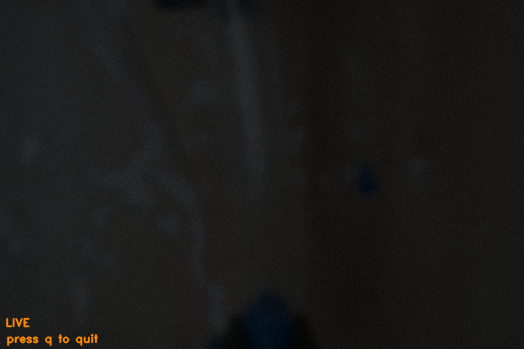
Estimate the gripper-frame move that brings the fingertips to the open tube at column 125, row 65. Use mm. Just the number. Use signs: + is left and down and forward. (95, -63, 136)
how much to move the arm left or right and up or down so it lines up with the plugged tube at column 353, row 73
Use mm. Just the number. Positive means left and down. (-73, -51)
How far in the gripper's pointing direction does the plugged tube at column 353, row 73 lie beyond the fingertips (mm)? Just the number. 184
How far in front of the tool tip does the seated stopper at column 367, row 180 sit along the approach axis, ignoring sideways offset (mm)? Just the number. 147
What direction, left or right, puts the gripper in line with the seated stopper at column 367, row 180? right
